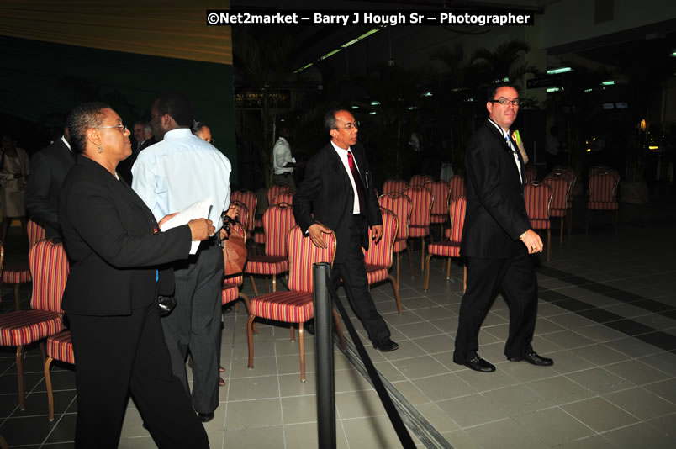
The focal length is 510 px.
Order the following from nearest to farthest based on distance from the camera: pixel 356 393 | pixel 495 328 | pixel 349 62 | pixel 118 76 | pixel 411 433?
1. pixel 411 433
2. pixel 356 393
3. pixel 495 328
4. pixel 118 76
5. pixel 349 62

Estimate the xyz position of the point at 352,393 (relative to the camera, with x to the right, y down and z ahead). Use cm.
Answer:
(9, 105, 320)

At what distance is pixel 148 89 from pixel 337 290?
16.4 feet

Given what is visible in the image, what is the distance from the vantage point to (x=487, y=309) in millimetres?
3383

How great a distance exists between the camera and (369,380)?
326 cm

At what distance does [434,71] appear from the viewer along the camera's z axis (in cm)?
1247

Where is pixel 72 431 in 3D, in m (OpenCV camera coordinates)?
(-1.48, 1.15, 2.85)

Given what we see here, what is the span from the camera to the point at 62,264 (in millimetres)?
3236

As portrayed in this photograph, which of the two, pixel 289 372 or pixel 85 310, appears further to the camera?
pixel 289 372

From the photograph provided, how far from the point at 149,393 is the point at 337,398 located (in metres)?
1.33

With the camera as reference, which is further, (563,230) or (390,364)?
(563,230)

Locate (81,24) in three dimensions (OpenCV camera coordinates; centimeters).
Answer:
(-399, -310, 796)

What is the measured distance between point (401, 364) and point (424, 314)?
43.3 inches

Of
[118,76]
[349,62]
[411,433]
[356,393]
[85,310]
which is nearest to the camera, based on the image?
[85,310]

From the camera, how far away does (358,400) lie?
122 inches

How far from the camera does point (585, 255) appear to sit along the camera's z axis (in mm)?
6781

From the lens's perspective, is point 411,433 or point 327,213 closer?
point 411,433

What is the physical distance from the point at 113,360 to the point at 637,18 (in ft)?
35.7

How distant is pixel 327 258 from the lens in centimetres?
354

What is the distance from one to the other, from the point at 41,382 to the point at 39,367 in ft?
1.03

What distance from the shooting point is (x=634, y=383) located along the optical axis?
326cm

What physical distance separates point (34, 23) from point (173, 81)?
2.22m

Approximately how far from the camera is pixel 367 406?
3.03 meters
